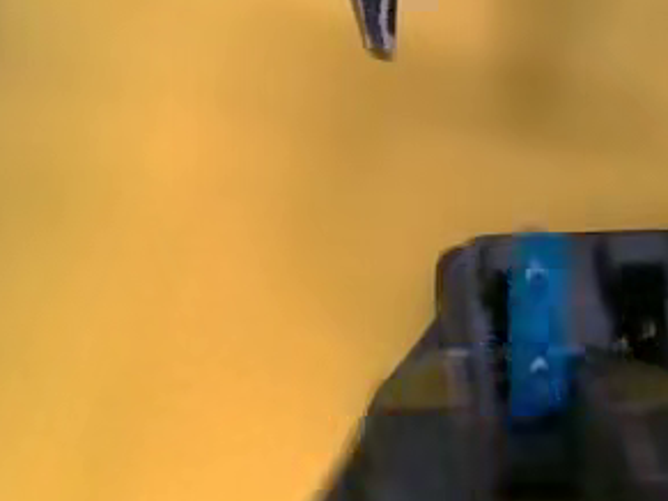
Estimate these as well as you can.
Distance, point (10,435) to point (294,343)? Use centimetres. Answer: 4.1
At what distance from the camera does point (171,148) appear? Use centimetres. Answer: 15.0
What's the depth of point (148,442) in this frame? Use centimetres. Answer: 12.6
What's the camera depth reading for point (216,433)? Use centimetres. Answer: 12.6
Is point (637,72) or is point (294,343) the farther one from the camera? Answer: point (637,72)
